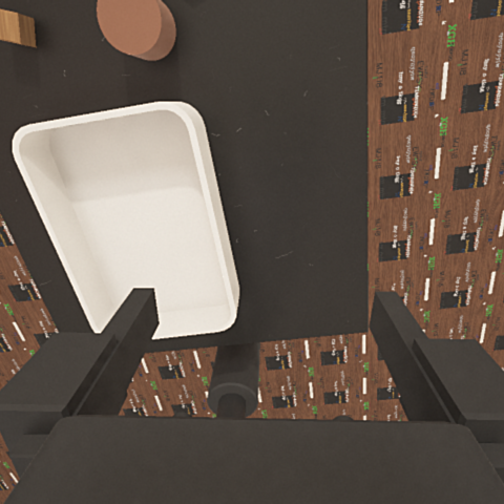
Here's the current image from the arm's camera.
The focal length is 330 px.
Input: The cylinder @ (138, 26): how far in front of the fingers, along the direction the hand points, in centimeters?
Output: 25.6 centimeters.
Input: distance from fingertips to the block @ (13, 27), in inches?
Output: 16.3 inches.
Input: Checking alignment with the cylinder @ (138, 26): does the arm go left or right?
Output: Left.
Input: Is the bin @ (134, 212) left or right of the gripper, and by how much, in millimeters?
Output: Left: 178 millimeters.
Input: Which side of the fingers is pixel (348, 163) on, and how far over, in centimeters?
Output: Right: 10.4 centimeters.
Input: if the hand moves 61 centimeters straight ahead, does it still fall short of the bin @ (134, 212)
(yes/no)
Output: No.
